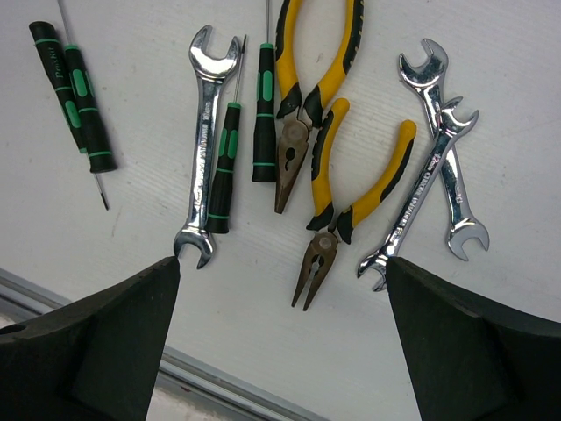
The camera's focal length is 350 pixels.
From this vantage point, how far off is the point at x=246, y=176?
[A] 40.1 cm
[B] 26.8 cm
[B]
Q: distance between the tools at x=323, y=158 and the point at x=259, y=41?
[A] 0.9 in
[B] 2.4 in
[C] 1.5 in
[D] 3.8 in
[D]
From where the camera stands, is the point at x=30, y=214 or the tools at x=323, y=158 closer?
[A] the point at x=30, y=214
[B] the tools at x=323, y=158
[B]
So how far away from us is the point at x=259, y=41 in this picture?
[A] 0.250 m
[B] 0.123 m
[A]
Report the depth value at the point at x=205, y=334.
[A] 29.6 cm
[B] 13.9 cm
[A]
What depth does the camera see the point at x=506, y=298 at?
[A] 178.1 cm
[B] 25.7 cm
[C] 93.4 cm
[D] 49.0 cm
[B]
